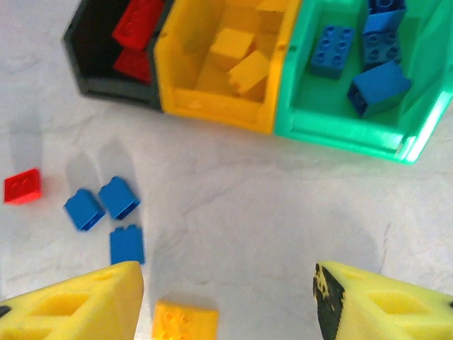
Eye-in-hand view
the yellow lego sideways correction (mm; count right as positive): -37
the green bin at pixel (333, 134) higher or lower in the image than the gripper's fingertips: higher
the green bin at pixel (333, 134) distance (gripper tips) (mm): 189
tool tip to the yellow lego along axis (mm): 95
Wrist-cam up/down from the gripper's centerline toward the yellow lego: down
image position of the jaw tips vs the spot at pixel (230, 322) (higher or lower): higher
